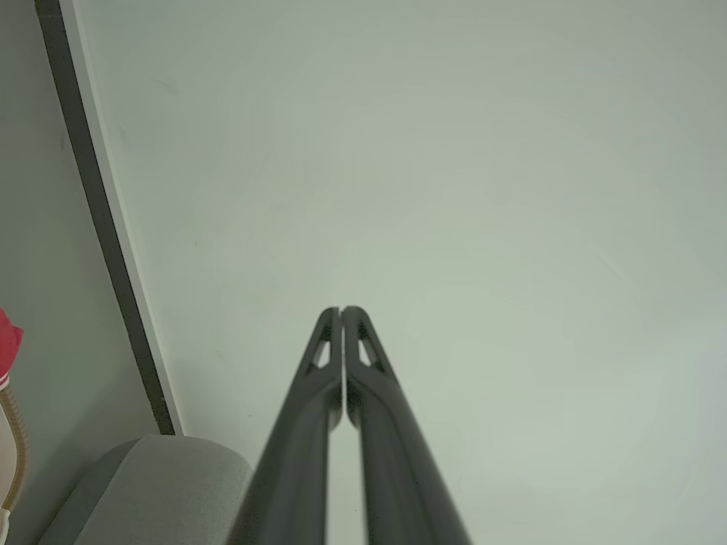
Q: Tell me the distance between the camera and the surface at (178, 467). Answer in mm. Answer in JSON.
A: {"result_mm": 631}
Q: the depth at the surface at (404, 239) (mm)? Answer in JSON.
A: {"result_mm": 737}
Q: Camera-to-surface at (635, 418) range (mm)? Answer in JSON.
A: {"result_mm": 948}
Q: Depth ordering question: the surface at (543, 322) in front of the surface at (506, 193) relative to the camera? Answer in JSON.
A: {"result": false}
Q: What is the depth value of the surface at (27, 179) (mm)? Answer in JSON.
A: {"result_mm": 528}
